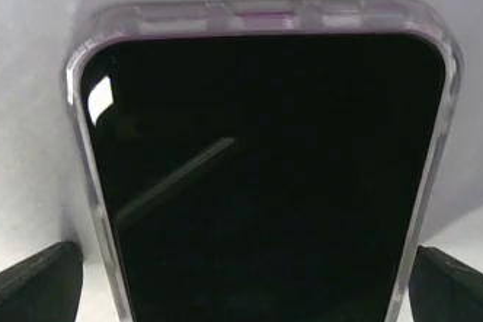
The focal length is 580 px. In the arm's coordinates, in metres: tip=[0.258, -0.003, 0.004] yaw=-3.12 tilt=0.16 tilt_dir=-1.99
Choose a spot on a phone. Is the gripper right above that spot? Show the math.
Phone: pixel (261, 136)
Where the gripper would land: (244, 253)
Error right in the picture: about 0.003 m
Error up in the picture: about 0.043 m
Picture right, in the arm's axes = (cos(yaw), sin(yaw)) = (cos(-3.12), sin(-3.12)) = (-1.000, -0.022)
Picture up, in the arm's axes = (-sin(yaw), cos(yaw)) = (0.022, -1.000)
Move = error right * picture right + error up * picture up = 0.003 * (-1.000, -0.022) + 0.043 * (0.022, -1.000) = (-0.002, -0.043) m
Goal = tip + move = (0.258, -0.003) + (-0.002, -0.043) = (0.256, -0.046) m
Length of the move = sqrt((-0.002)^2 + (-0.043)^2) = 0.043 m
Lined up (within 0.02 m)? 0.043 >= 0.02, so no
